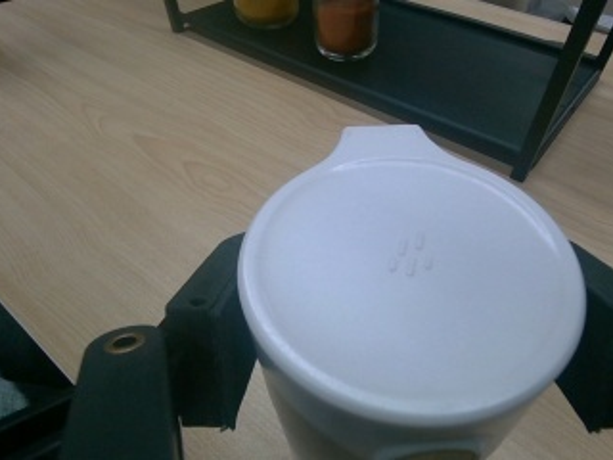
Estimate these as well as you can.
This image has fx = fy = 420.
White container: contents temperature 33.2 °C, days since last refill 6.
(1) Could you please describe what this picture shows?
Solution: A dark gripper is around a white lidded container above a light wood-look surface, with a dark rack holding two glass jars of yellow and reddish-brown contents behind it.
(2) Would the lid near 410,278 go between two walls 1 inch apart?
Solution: no
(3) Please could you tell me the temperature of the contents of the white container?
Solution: The contents of the white container are at 33.2 °C.
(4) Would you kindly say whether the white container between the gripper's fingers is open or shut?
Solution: Shut, with its lid on
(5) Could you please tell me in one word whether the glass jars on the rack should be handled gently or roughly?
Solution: Gently
